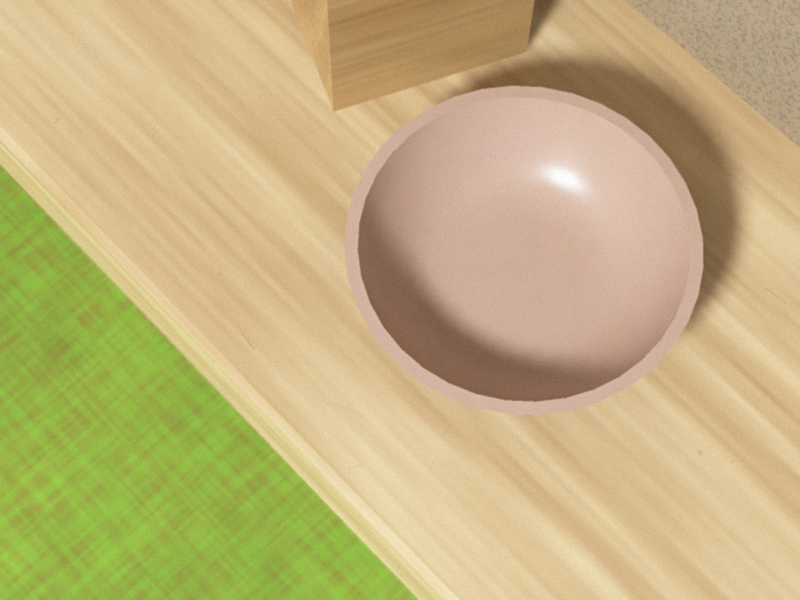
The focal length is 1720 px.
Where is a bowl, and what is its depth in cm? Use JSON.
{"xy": [523, 250], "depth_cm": 40.7}
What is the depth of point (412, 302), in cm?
39.9
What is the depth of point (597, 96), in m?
0.43
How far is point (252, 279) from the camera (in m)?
0.41
